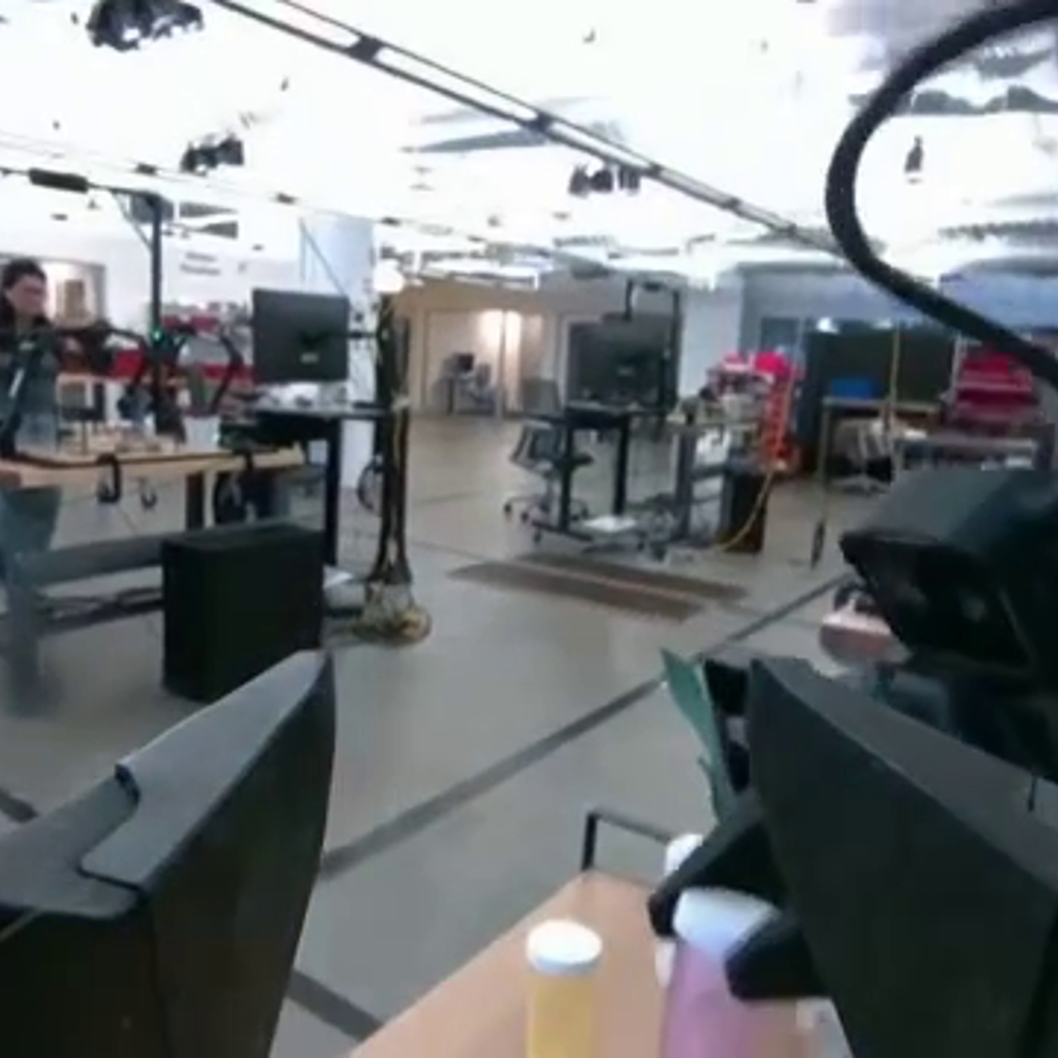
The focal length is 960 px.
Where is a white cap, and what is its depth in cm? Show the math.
Location: (562, 944)
Edges: (527, 947), (601, 947)
Size in the image = 601 − 527 = 74 px
Actual size ≈ 2.7 cm
Distance from the camera = focal length × actual size / size in the image = 960 × 2.7 / 74 = 35.0 cm
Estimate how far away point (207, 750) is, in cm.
7.9
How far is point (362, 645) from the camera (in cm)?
415.0
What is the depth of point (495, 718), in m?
3.441
